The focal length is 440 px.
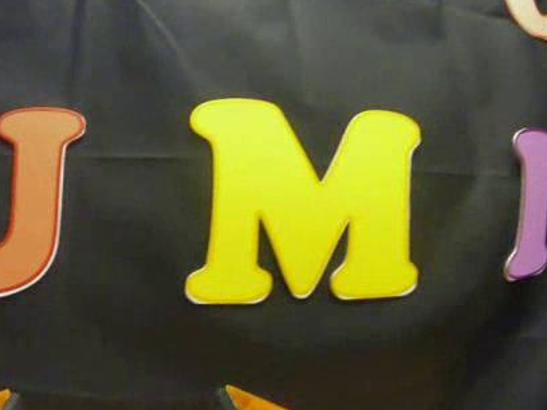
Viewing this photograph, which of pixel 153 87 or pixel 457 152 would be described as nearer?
pixel 153 87

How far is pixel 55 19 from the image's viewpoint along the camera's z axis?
523 mm

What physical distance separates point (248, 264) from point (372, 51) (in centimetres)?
40.3

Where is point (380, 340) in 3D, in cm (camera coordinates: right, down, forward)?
(16.2, 21.0, 57.2)

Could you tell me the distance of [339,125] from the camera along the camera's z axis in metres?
0.583

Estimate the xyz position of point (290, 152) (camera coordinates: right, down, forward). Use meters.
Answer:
(0.024, -0.077, 0.558)

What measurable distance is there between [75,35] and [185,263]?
40.1 cm

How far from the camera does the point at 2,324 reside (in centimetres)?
45.2

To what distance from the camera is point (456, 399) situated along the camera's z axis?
2.064 ft

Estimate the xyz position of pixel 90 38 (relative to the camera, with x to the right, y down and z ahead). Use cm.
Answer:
(-24.4, -27.8, 53.2)

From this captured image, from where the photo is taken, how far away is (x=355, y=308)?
565 millimetres

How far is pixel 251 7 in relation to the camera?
0.584m

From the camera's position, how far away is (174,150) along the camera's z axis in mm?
532

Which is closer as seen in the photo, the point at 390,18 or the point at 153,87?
the point at 153,87

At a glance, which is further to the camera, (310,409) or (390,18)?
(390,18)

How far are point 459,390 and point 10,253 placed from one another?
74.3 cm

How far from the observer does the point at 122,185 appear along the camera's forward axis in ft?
1.692

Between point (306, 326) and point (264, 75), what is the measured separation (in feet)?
1.259

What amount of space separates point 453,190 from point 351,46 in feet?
0.919

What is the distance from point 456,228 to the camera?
0.605 m

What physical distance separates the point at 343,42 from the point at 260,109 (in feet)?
0.638
